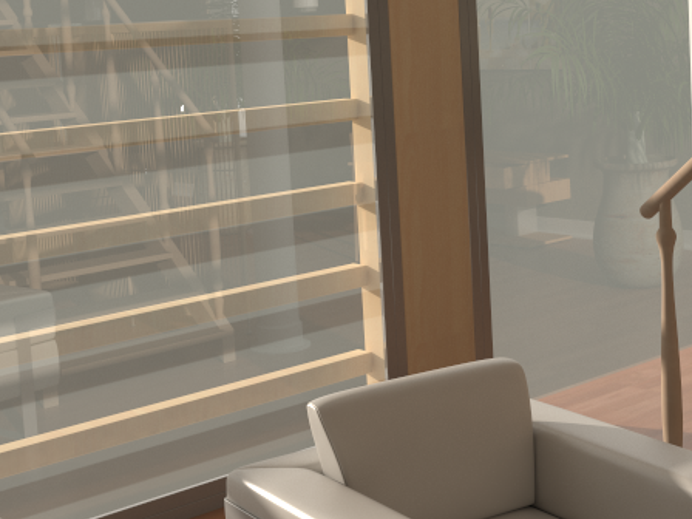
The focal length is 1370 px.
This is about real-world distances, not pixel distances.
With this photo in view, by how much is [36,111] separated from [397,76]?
1.44 m

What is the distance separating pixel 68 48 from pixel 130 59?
0.21 m

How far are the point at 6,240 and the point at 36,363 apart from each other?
39 cm

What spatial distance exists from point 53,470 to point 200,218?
0.90m

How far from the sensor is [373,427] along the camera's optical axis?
3182mm

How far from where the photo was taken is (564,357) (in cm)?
579

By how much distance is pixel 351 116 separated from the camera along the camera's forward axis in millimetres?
4899

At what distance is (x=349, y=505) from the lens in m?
2.94

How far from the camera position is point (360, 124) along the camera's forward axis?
4.93 metres

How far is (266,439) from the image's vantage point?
15.7ft

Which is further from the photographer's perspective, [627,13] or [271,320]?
[627,13]

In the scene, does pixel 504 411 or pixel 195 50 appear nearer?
pixel 504 411

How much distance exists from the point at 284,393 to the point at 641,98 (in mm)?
2237

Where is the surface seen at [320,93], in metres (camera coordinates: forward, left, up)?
(4.80, 0.09, 0.58)

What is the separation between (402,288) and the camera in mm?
5136

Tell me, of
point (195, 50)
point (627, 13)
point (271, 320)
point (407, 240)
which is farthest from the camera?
point (627, 13)

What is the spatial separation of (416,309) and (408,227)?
0.31m

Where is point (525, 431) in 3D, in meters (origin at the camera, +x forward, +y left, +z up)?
(3.37, -0.44, -0.42)

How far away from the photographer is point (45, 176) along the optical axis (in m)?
4.17

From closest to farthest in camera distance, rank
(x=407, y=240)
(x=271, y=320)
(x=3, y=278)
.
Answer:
(x=3, y=278) < (x=271, y=320) < (x=407, y=240)

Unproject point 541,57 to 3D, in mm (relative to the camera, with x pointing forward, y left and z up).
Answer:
(5530, -799, 824)

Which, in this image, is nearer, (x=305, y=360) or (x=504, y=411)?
(x=504, y=411)

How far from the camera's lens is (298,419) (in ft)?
16.0
